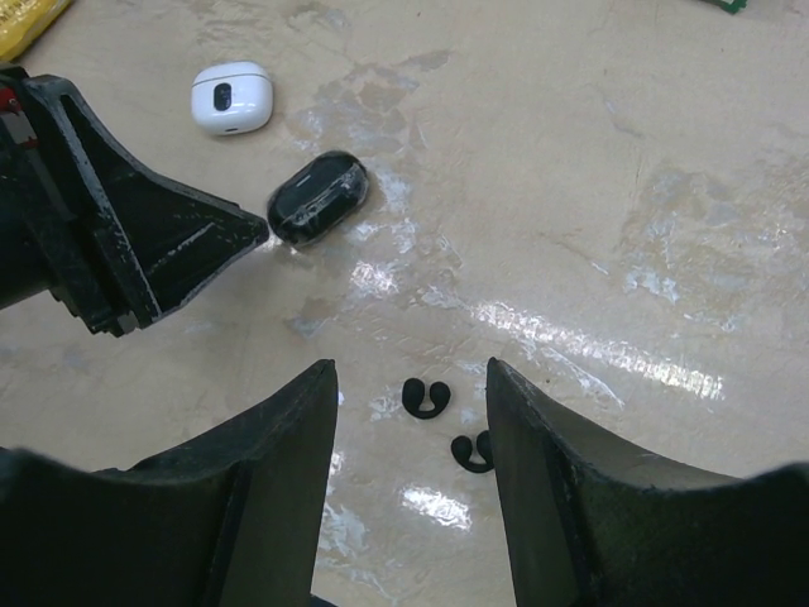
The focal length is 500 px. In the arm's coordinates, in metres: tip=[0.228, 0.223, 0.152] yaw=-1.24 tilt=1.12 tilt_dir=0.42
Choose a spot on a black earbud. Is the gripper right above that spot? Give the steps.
Black earbud: at (413, 391)
Where the gripper would land: (458, 397)
Gap right in the image ≈ -0.023 m
Gap up in the image ≈ 0.003 m
Image right, in the arm's axes = (cos(yaw), sin(yaw)) = (cos(-1.24), sin(-1.24)) = (0.325, -0.946)
Image up, in the arm's axes = (-sin(yaw), cos(yaw)) = (0.946, 0.325)
Move = gap right × image right + gap up × image up = -0.023 × (0.325, -0.946) + 0.003 × (0.946, 0.325) = (-0.005, 0.023) m
Goal = tip + move = (0.228, 0.223) + (-0.005, 0.023) = (0.223, 0.246) m
Distance to move = √((-0.005)² + 0.023²) = 0.024 m
Lined up (within 0.02 m)? 0.024 ≥ 0.02, so no
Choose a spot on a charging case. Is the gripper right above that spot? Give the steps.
Charging case: at (231, 94)
Where the gripper would land: (458, 397)
Gap right in the image ≈ -0.135 m
Gap up in the image ≈ 0.188 m
Image right, in the arm's axes = (cos(yaw), sin(yaw)) = (cos(-1.24), sin(-1.24)) = (0.325, -0.946)
Image up, in the arm's axes = (-sin(yaw), cos(yaw)) = (0.946, 0.325)
Move = gap right × image right + gap up × image up = -0.135 × (0.325, -0.946) + 0.188 × (0.946, 0.325) = (0.134, 0.189) m
Goal = tip + move = (0.228, 0.223) + (0.134, 0.189) = (0.362, 0.412) m
Distance to move = √(0.134² + 0.189²) = 0.232 m
Lined up (within 0.02 m)? 0.232 ≥ 0.02, so no
